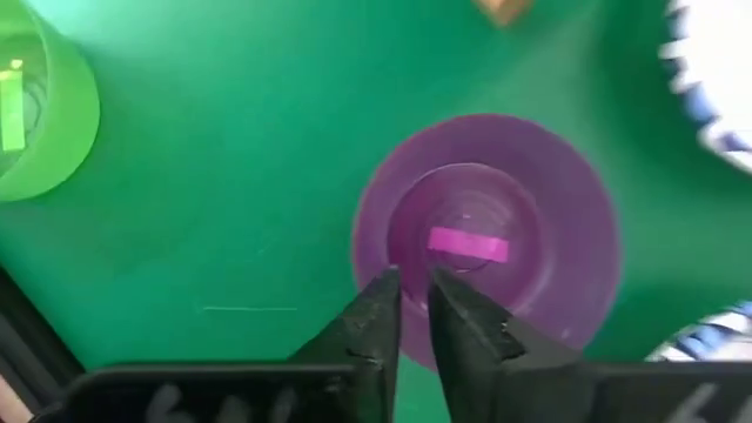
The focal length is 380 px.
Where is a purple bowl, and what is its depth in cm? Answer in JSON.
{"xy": [488, 240], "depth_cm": 20.2}
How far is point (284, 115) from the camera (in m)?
0.216
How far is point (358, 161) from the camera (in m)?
0.216
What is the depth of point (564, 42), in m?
0.217
